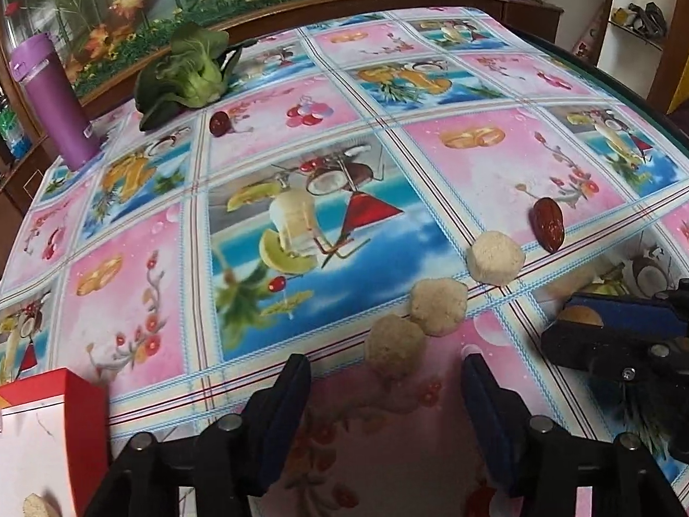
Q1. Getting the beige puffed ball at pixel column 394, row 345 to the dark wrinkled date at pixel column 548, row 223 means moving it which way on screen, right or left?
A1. right

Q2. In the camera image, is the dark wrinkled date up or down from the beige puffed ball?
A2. up

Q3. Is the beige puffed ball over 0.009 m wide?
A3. yes

